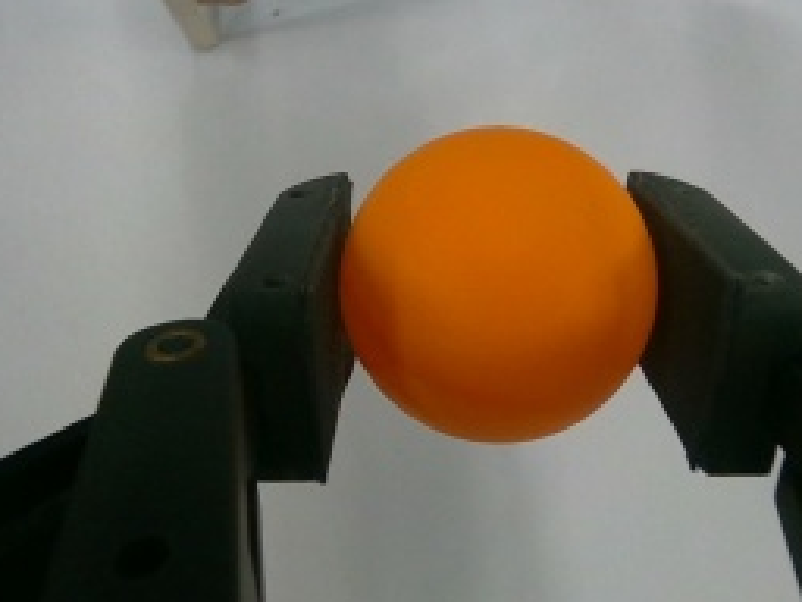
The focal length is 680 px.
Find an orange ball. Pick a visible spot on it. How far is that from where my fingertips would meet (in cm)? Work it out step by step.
Where the fingertips would meet: pixel (494, 284), depth ≈ 11.2 cm
Orange ball: pixel (499, 280), depth ≈ 8.4 cm
Ahead = object depth - fingertip depth = 8.4 - 11.2 = -2.8 cm
Right of the fingertips ≈ -0.2 cm
Down from the fingertips ≈ -0.2 cm
Distance = √(ahead² + right² + down²) = √((-2.8)² + (-0.2)² + (-0.2)²) = 2.8 cm
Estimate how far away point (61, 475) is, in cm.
6.8
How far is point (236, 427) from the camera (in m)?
0.061
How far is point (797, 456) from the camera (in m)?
0.074
